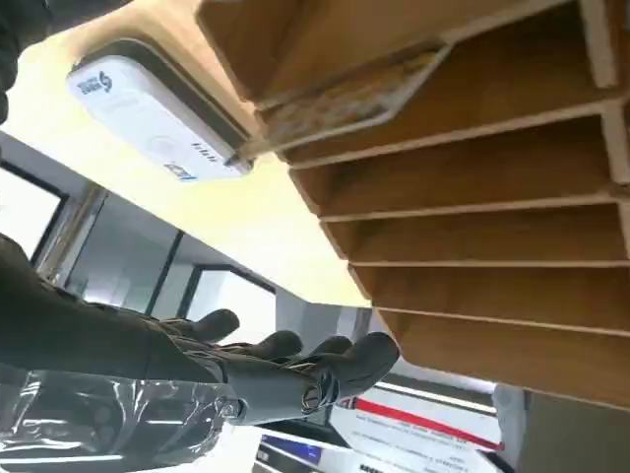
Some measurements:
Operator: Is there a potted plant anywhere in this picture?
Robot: No, there isn't.
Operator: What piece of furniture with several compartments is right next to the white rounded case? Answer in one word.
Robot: Shelf
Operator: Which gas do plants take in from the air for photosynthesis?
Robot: Carbon dioxide
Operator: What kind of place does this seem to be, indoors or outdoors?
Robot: Indoors, in a room with windows
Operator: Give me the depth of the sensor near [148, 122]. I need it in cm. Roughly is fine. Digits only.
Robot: 28
